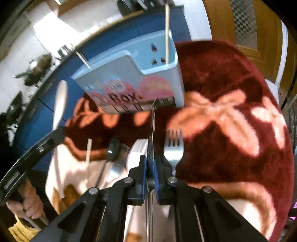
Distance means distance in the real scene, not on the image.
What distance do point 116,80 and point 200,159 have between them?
161 mm

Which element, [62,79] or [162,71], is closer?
[162,71]

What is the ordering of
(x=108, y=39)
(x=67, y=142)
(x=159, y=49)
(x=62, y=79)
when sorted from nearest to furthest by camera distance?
(x=159, y=49) → (x=67, y=142) → (x=62, y=79) → (x=108, y=39)

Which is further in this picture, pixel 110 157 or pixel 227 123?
pixel 110 157

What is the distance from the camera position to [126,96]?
184mm

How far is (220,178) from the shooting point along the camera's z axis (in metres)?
0.103

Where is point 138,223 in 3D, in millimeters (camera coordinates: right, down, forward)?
(-13, 122, 110)

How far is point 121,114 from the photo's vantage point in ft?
0.741

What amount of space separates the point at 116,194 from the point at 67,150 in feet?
0.902

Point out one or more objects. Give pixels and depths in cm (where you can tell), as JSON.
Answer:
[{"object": "metal fork", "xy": [173, 147], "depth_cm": 14.1}, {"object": "box", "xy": [129, 80], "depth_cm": 15.3}, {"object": "white plastic fork", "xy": [137, 152]}, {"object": "thin metal utensil", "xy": [152, 119]}, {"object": "dark spoon", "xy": [112, 150], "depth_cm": 17.3}, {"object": "chopstick", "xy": [88, 150], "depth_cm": 21.2}]

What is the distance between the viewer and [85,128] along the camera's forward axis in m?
0.255

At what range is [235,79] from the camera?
0.518ft

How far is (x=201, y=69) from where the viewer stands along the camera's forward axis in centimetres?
20.5

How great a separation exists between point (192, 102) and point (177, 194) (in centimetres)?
17.2

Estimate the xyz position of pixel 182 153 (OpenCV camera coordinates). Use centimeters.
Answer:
(4.2, 3.0, 13.5)

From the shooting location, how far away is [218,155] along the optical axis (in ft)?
0.387

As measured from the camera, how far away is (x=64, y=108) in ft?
0.369

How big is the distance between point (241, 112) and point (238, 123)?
23 millimetres
